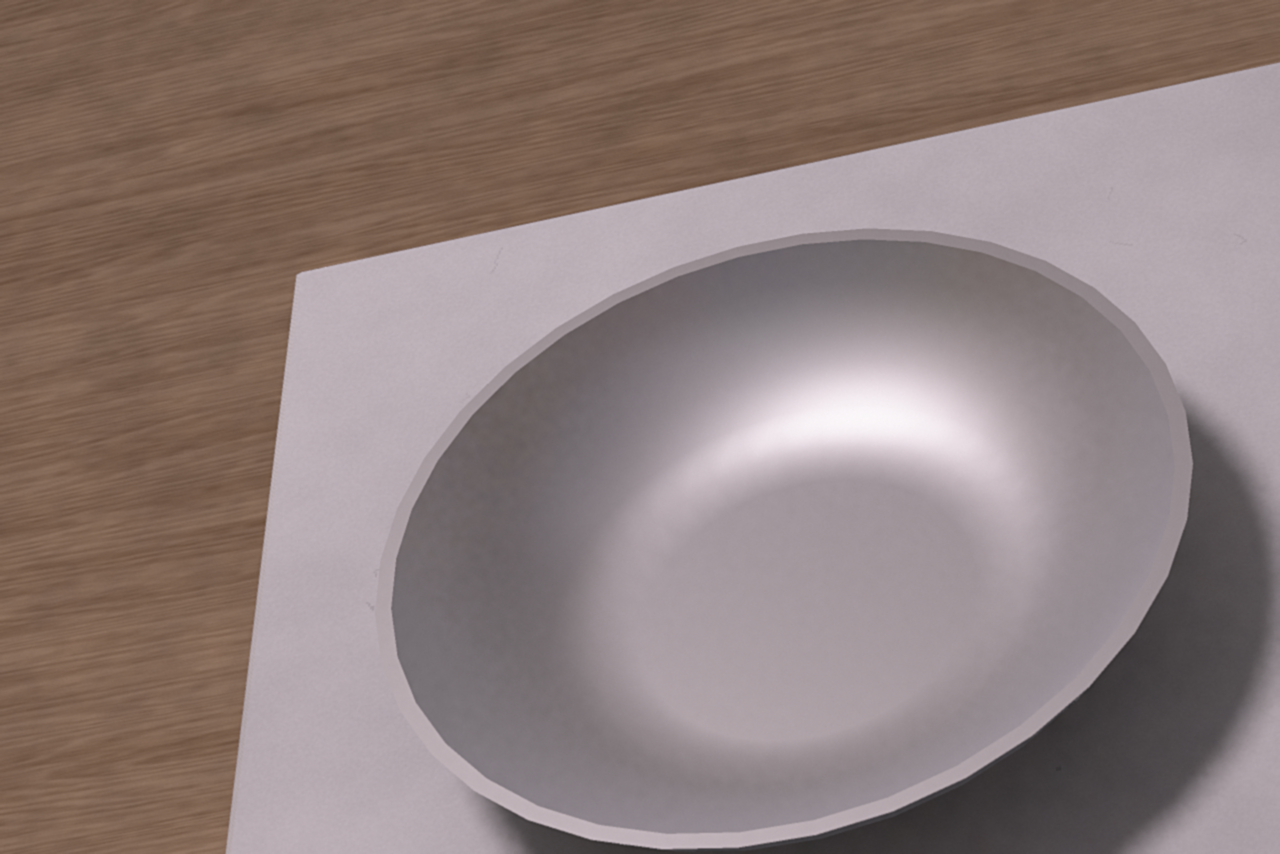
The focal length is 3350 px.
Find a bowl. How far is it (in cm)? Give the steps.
Position in the image: (784, 540)
Opposite edges: (401, 711), (1168, 370)
Span in the image = √((1168 − 401)² + (711 − 370)²) = 839 px
Actual span ≈ 14.4 cm
Depth = focal length × actual span ÷ span in the image = 3350 × 14.4 ÷ 839 = 57.5 cm
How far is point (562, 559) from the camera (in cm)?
61.6
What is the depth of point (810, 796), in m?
0.561
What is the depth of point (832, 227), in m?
0.674
